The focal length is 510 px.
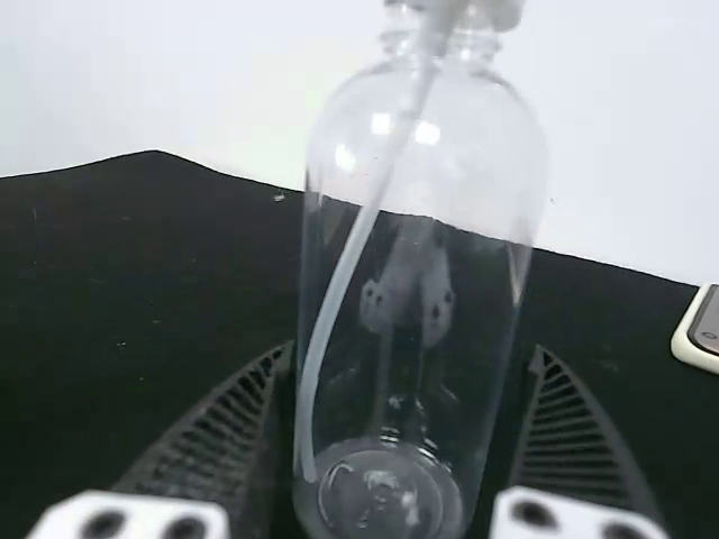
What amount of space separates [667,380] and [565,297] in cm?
6.7

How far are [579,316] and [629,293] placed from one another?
4.3cm

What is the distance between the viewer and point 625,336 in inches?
8.77

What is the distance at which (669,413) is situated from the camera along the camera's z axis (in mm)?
177

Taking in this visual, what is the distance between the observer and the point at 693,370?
7.92 inches

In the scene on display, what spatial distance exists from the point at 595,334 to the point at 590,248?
109 mm

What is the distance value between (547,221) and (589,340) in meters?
0.127

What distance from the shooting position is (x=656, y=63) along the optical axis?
0.268 m

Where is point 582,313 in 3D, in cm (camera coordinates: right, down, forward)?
(10.7, 2.3, 23.9)

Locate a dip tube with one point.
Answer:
(338, 303)

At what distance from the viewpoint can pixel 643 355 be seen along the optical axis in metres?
0.210

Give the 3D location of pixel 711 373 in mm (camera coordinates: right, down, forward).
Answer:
(140, 42, 199)

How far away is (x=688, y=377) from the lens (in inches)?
7.74

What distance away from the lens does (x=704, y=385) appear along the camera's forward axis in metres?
0.192

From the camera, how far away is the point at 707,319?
225 millimetres
